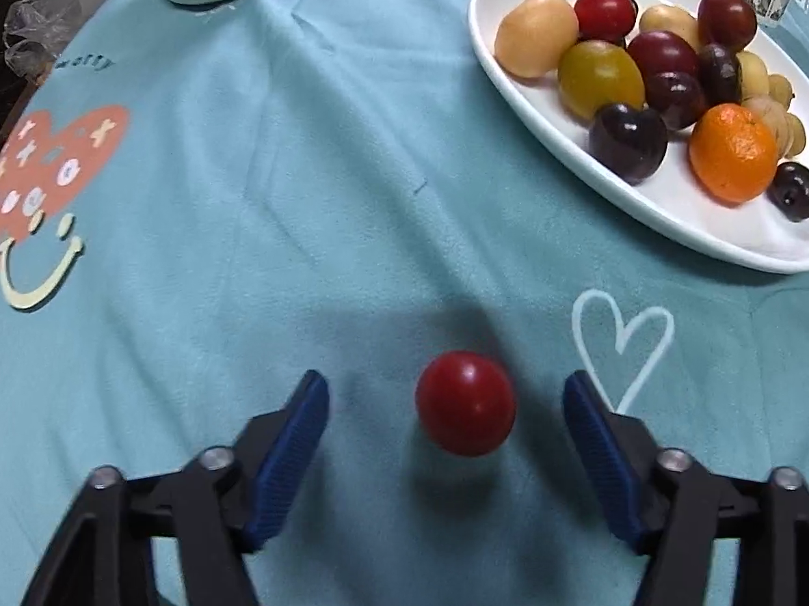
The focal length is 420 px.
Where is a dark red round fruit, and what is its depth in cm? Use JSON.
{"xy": [465, 402], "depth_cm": 11.4}
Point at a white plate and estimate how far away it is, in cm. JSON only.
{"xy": [753, 236], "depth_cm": 16.4}
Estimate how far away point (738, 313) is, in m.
0.152
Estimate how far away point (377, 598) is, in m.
0.105
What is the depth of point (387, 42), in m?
0.210
